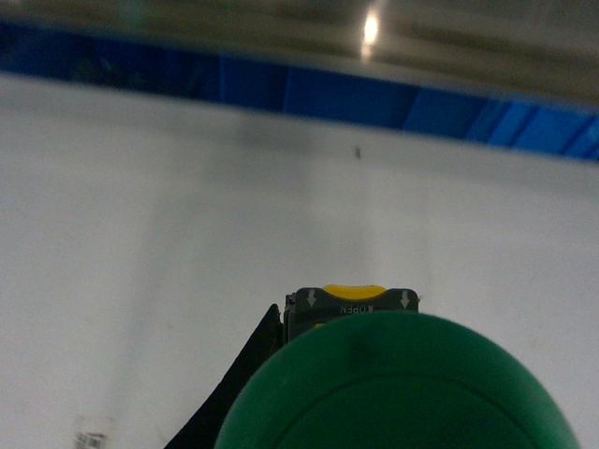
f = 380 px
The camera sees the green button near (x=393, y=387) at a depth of 0.06 meters.
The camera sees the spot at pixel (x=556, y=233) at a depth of 0.25 meters.
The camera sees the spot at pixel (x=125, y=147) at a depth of 0.26 meters.
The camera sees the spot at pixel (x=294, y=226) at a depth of 0.24 meters.
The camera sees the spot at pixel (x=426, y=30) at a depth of 0.19 meters.
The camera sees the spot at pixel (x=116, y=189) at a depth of 0.24 meters.
